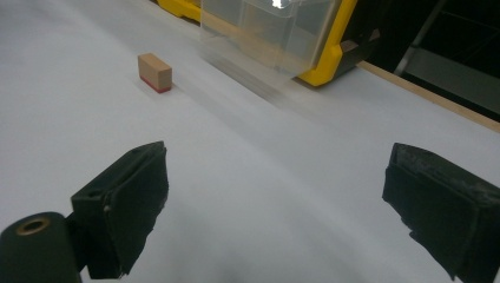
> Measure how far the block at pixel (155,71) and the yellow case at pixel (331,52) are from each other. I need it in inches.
About 7.1in.
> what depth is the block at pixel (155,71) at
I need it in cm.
23.3cm.
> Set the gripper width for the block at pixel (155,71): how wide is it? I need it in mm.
Approximately 39mm.
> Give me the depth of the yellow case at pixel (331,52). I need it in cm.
27.1cm.
